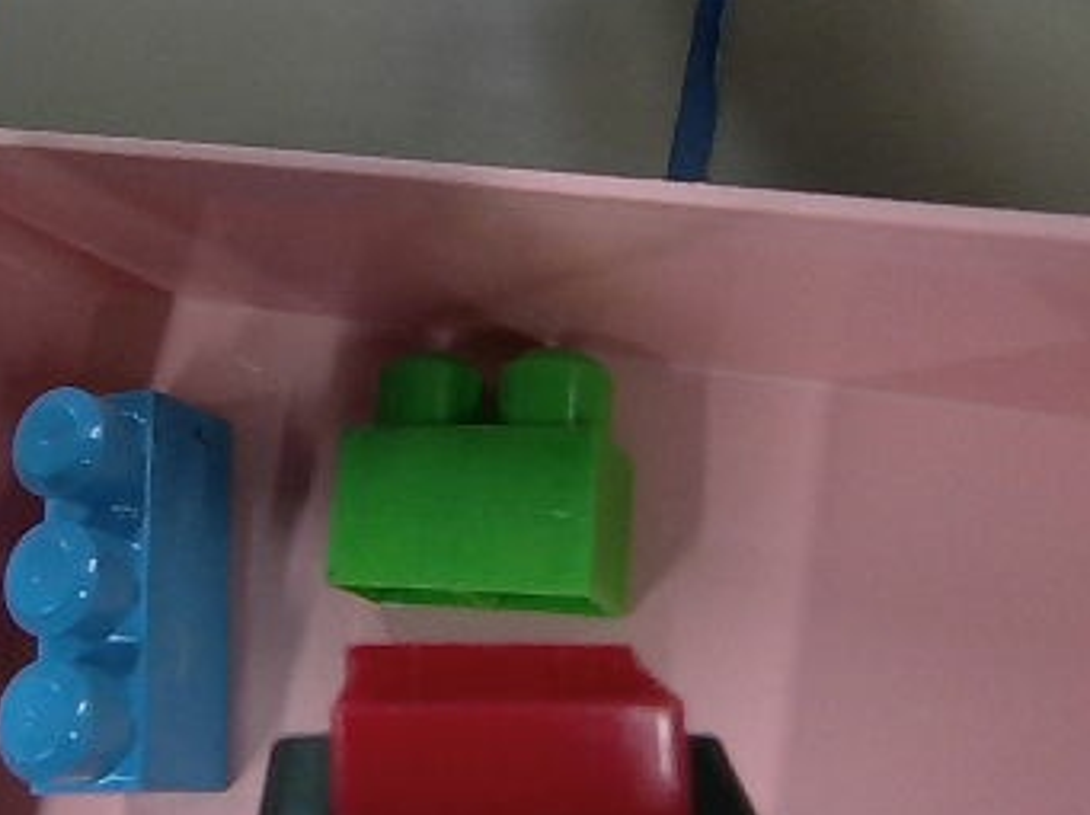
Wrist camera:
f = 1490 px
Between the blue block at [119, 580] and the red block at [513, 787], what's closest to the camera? red block
